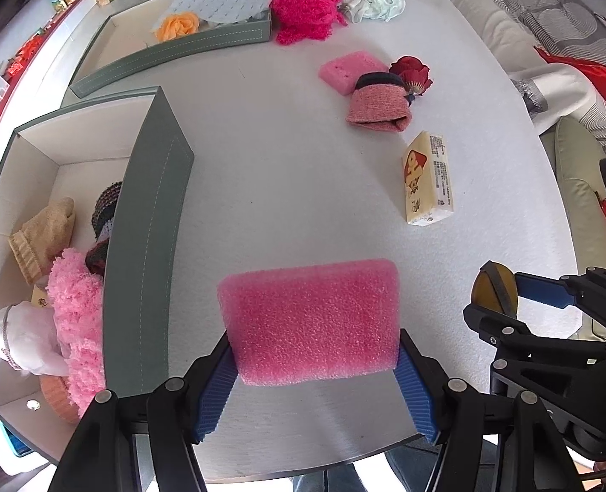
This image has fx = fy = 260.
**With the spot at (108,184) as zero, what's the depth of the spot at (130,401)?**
-14.5 centimetres.

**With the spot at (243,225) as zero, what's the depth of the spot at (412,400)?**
-14.2 centimetres.

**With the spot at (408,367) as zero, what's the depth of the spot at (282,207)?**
14.0 centimetres.

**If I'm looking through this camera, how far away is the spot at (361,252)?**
22.2 centimetres.

